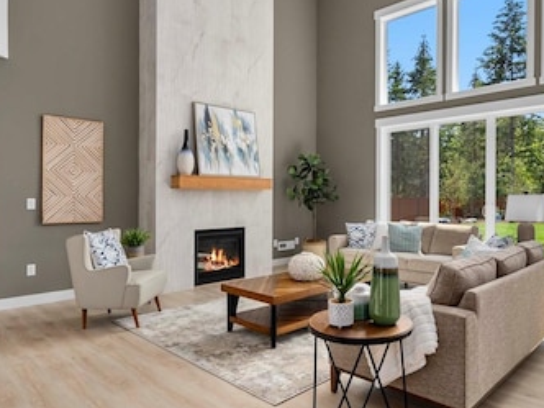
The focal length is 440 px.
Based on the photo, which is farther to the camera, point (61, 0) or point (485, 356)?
point (61, 0)

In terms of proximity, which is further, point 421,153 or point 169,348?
point 421,153

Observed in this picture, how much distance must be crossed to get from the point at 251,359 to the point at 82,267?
1.83 metres

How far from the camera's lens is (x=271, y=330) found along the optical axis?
341 cm

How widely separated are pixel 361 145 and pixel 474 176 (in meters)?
2.00

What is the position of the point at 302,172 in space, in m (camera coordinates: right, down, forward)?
(0.56, -0.52, 7.36)

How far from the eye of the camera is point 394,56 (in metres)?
6.91

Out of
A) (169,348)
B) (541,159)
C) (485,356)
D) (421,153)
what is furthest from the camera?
(421,153)

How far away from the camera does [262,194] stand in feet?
21.8

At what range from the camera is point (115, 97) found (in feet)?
18.7

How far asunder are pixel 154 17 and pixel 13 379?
4.19m

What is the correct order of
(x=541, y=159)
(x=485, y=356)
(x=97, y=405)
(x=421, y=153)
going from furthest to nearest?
(x=421, y=153), (x=541, y=159), (x=97, y=405), (x=485, y=356)

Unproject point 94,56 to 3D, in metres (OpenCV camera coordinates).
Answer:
(-2.07, -1.76, 5.54)

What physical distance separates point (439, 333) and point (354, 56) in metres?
6.19

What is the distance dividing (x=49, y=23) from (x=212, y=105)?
1956 mm

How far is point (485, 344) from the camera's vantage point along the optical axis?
2117 millimetres

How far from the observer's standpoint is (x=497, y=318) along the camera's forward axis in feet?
7.27

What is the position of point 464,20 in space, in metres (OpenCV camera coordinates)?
(2.77, -2.61, 5.99)

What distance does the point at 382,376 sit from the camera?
217 centimetres

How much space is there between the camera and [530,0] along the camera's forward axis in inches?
206

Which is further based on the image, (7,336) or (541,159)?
(541,159)

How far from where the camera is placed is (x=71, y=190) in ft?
17.5

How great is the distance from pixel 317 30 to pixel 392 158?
2.92 m
